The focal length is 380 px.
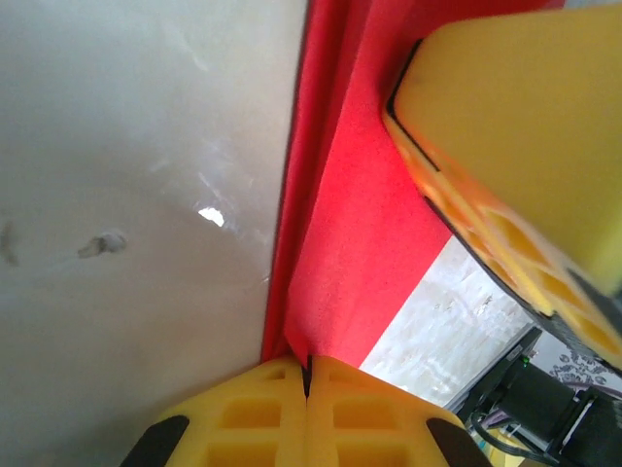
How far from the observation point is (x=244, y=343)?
0.079m

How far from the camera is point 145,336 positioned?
0.060 meters

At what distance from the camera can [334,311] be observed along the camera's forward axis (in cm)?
9.6

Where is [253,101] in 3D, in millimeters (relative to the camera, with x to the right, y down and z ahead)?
(-7, -19, 54)

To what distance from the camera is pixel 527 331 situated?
447mm

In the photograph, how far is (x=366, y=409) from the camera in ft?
0.235

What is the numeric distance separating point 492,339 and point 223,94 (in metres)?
0.306

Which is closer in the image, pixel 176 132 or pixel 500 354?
pixel 176 132

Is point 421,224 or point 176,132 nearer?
point 176,132

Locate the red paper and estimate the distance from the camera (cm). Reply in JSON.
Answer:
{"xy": [355, 243], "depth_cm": 8.7}

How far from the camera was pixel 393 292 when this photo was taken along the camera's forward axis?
11.6cm

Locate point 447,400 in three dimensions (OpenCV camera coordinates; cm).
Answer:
(10.6, 12.1, 28.2)

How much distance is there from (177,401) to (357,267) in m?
0.049

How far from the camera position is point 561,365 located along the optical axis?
65.8 cm

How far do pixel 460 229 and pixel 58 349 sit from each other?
7.7 centimetres

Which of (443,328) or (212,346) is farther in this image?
(443,328)

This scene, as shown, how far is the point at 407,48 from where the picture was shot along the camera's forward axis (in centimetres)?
6.5

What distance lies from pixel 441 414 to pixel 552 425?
16.04 inches
